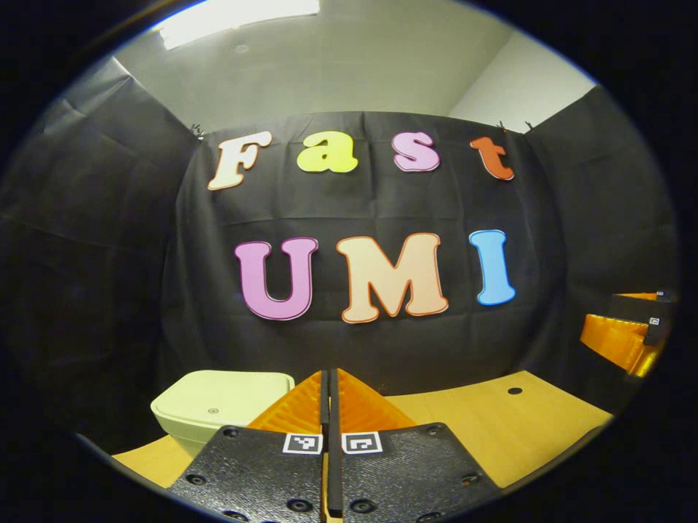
**Question:** does the spot at (198, 266) sit further than 1.6 metres away from the lens
[A] Yes
[B] No
**Answer:** B

**Question:** In three-dimensional space, how far apart are the spot at (198, 266) and the spot at (329, 405)?
[A] 0.874 metres
[B] 0.418 metres
**Answer:** A

**Question:** What depth would a depth sensor at the camera report for the spot at (456, 321)?
[A] 0.665 metres
[B] 0.985 metres
**Answer:** A

**Question:** Checking: how far is the spot at (383, 378) from my camera right now?
[A] 1.383 metres
[B] 0.673 metres
**Answer:** B

**Question:** please estimate depth for the spot at (472, 115)
[A] 1.786 metres
[B] 1.216 metres
[C] 2.623 metres
**Answer:** B

**Question:** Estimate depth: the spot at (262, 176).
[A] 1.389 metres
[B] 0.778 metres
**Answer:** B

**Question:** Need the farther of the spot at (329, 405) and the spot at (342, 290) from the camera.
[A] the spot at (329, 405)
[B] the spot at (342, 290)
**Answer:** B

